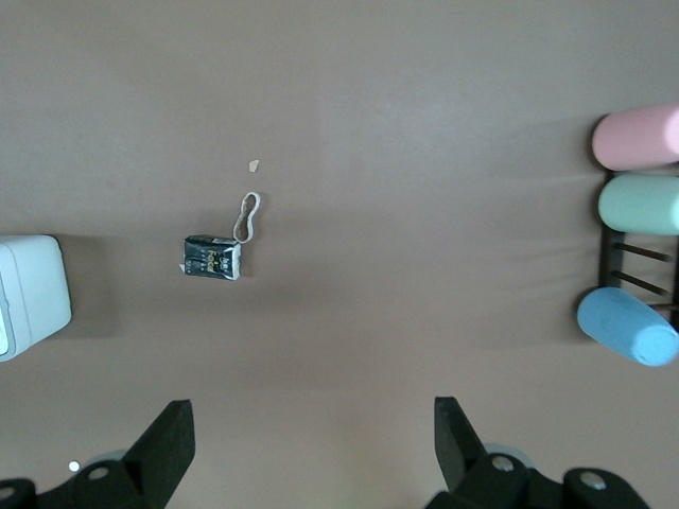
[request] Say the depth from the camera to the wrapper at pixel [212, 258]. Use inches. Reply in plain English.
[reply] The wrapper at pixel [212, 258] is at a depth of 22.0 inches.
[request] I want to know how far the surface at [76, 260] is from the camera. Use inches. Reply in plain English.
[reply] The distance between the lens and the surface at [76, 260] is 23.8 inches.
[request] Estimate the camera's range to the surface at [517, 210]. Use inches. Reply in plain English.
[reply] Relative to the camera, the surface at [517, 210] sits at a depth of 22.1 inches.
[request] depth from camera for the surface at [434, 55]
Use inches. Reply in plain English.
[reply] The surface at [434, 55] is at a depth of 20.7 inches.
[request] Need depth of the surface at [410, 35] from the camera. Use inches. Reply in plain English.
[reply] The camera is separated from the surface at [410, 35] by 20.6 inches.
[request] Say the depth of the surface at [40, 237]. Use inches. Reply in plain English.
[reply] The surface at [40, 237] is at a depth of 22.5 inches.
